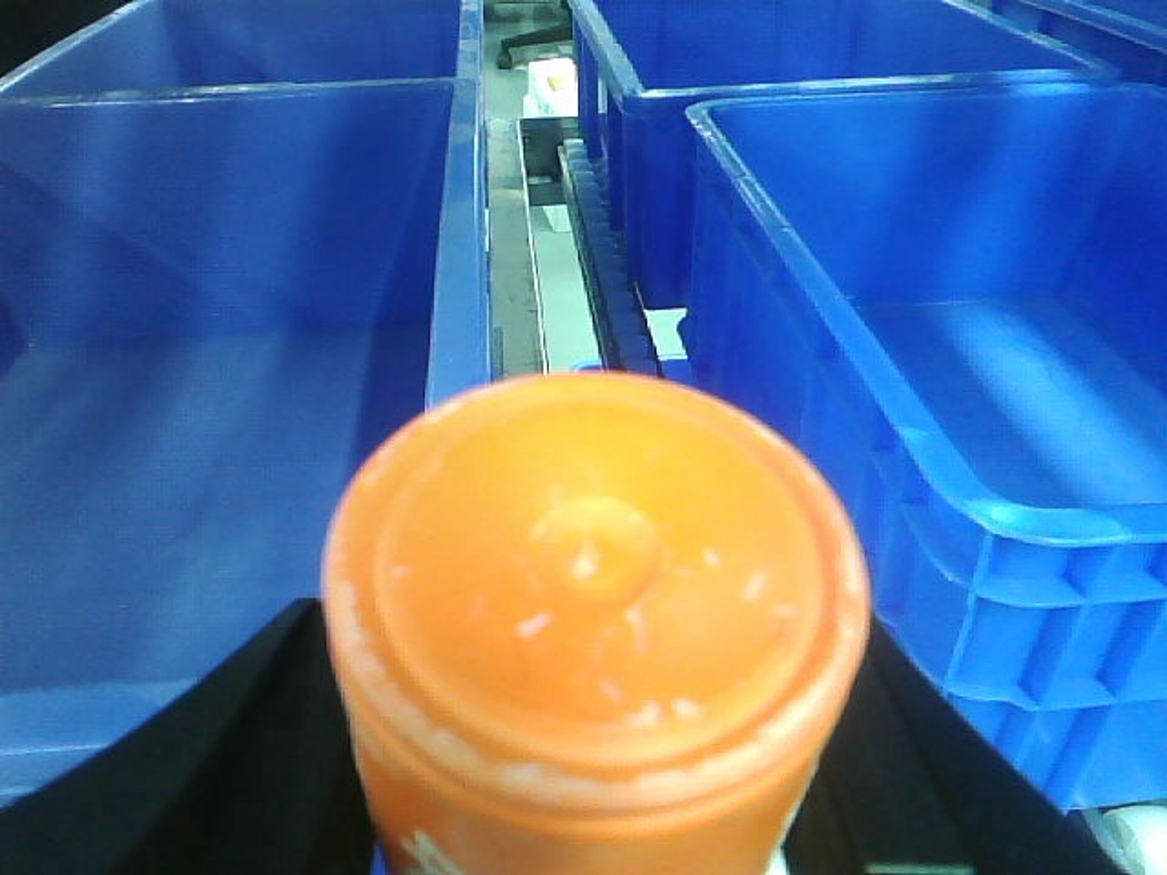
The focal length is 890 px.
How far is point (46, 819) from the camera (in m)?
0.07
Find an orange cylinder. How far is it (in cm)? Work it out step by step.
Pixel: (593, 584)
Opposite edges: (327, 623), (868, 623)
Size in pixels = 868 - 327 = 541 px
Physical size ≈ 4.9 cm
Depth = focal length * physical size / size in pixels = 890 * 4.9 / 541 = 8.1 cm
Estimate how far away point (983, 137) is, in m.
0.59
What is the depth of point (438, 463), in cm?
8.9
